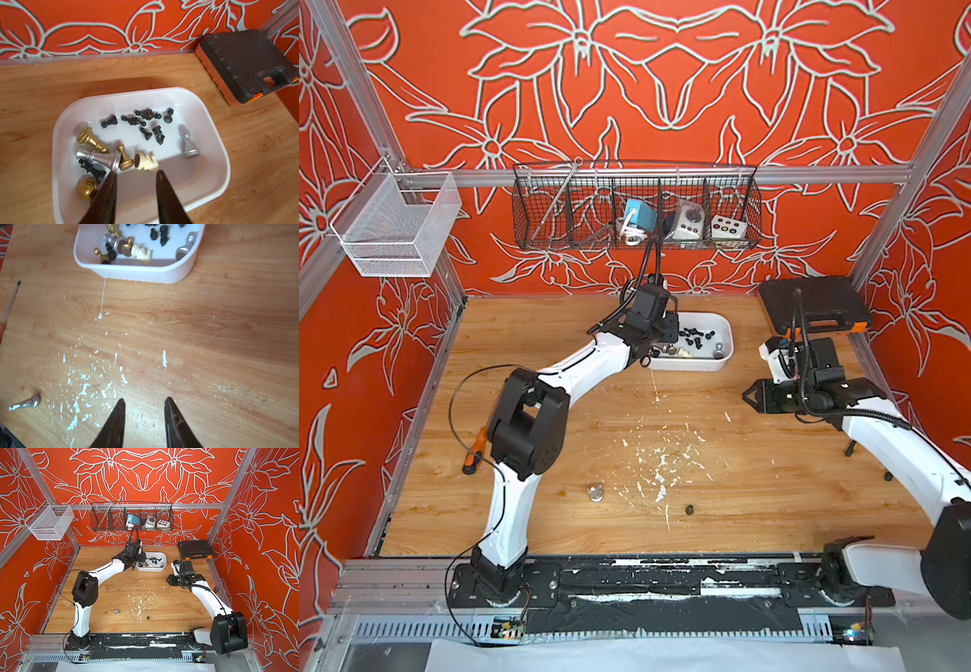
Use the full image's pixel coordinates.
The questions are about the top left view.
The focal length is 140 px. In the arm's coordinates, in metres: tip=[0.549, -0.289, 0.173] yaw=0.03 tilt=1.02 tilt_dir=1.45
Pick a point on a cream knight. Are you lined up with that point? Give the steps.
Cream knight: at (146, 160)
Going straight down, the gripper lands at: (113, 183)
Gap right in the image: about 0.050 m
Gap up in the image: about 0.030 m
Image right, in the arm's axes = (cos(yaw), sin(yaw)) = (cos(0.03), sin(0.03)) = (1.000, 0.030)
Image up, in the arm's axes = (-sin(yaw), cos(yaw)) = (-0.030, 1.000)
Move = gap right * image right + gap up * image up = 0.050 * (1.000, 0.030) + 0.030 * (-0.030, 1.000) = (0.049, 0.032) m
Target = tip + move = (0.549, -0.289) + (0.049, 0.032) = (0.598, -0.257) m
Distance to move = sqrt(0.049^2 + 0.032^2) = 0.059 m
Lined up (within 0.02 m)? 0.059 >= 0.02, so no
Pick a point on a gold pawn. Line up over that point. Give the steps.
Gold pawn: at (123, 156)
Going straight down, the gripper lands at: (113, 183)
Gap right in the image: about 0.011 m
Gap up in the image: about 0.034 m
Image right, in the arm's axes = (cos(yaw), sin(yaw)) = (cos(0.03), sin(0.03)) = (1.000, 0.030)
Image up, in the arm's axes = (-sin(yaw), cos(yaw)) = (-0.030, 1.000)
Move = gap right * image right + gap up * image up = 0.011 * (1.000, 0.030) + 0.034 * (-0.030, 1.000) = (0.010, 0.034) m
Target = tip + move = (0.549, -0.289) + (0.010, 0.034) = (0.559, -0.255) m
Distance to move = sqrt(0.010^2 + 0.034^2) = 0.035 m
Already lined up (within 0.02 m)? 0.035 >= 0.02, so no
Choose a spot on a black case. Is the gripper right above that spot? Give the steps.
Black case: at (247, 64)
Going straight down, the gripper lands at: (113, 183)
Gap right in the image: about 0.316 m
Gap up in the image: about 0.249 m
Image right, in the arm's axes = (cos(yaw), sin(yaw)) = (cos(0.03), sin(0.03)) = (1.000, 0.030)
Image up, in the arm's axes = (-sin(yaw), cos(yaw)) = (-0.030, 1.000)
Move = gap right * image right + gap up * image up = 0.316 * (1.000, 0.030) + 0.249 * (-0.030, 1.000) = (0.309, 0.258) m
Target = tip + move = (0.549, -0.289) + (0.309, 0.258) = (0.858, -0.031) m
Distance to move = sqrt(0.309^2 + 0.258^2) = 0.403 m
Lined up (within 0.02 m)? 0.403 >= 0.02, so no
